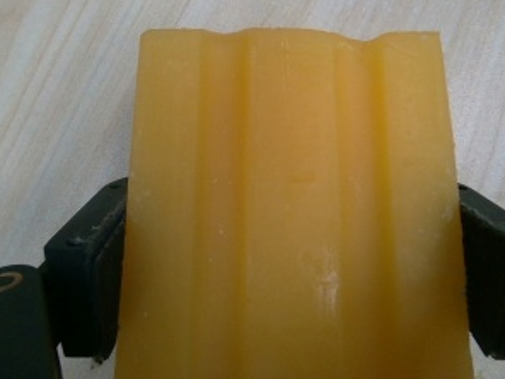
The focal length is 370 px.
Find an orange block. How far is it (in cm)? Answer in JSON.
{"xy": [294, 207], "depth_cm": 7.1}
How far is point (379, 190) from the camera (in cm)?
7.2
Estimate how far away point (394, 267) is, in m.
0.070
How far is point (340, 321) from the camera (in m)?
0.068
